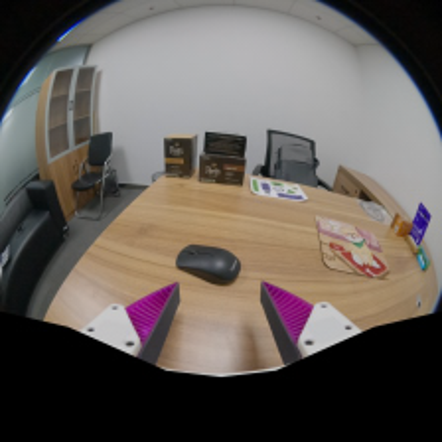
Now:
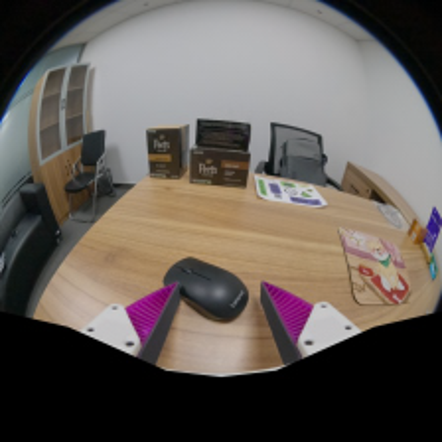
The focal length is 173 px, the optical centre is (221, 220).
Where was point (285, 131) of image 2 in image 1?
[280, 137]
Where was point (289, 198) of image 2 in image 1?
[276, 194]
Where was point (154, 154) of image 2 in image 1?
[170, 158]
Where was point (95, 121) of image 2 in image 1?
[101, 123]
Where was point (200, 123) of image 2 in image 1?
[207, 135]
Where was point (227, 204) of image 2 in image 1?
[228, 197]
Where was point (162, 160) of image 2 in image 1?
[177, 163]
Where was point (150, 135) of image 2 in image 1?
[167, 142]
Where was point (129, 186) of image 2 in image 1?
[134, 186]
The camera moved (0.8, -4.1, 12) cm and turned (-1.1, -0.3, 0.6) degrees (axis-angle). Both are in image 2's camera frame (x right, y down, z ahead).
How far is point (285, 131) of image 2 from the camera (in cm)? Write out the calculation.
In image 1: (280, 137)
Lens distortion: too large to triangulate
Estimated depth ≈ 105.5 cm
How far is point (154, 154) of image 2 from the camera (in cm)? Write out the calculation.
In image 1: (170, 158)
Lens distortion: too large to triangulate
Estimated depth ≈ 42.1 cm
